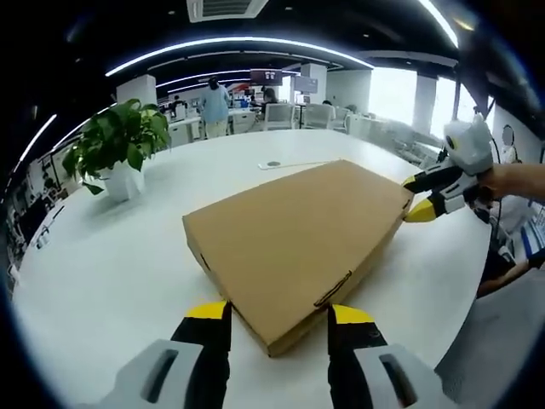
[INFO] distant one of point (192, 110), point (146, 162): point (192, 110)
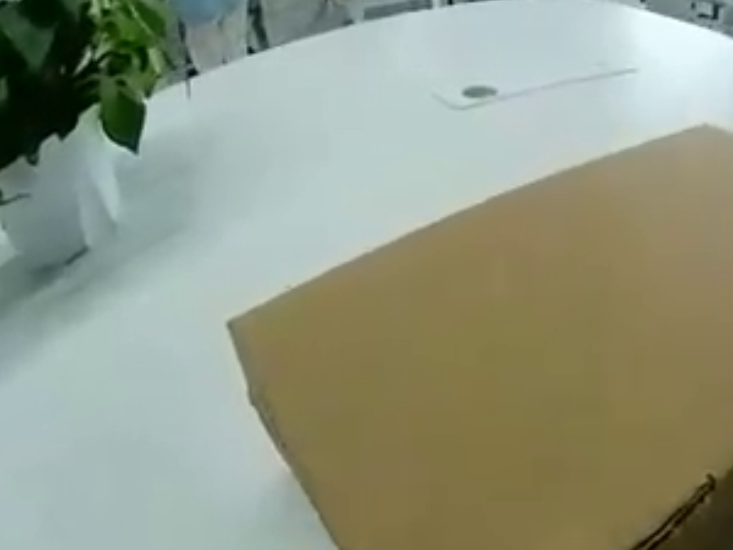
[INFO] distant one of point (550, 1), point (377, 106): point (550, 1)
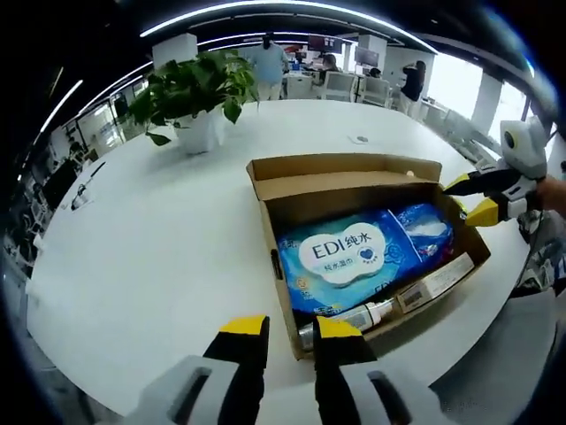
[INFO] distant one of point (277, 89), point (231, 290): point (277, 89)
